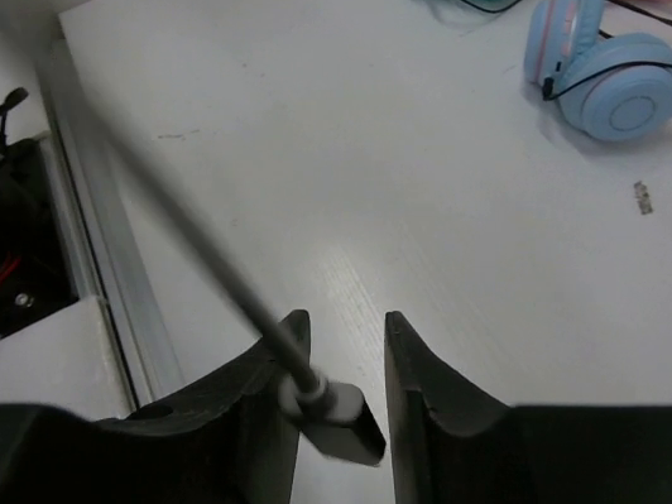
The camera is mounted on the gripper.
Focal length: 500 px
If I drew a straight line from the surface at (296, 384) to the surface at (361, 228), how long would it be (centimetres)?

31.3cm.

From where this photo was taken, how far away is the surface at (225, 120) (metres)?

0.488m.

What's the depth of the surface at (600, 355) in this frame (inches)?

13.1in.

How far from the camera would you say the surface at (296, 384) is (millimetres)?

102mm.

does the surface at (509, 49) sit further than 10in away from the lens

Yes.

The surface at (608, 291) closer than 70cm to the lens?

Yes.

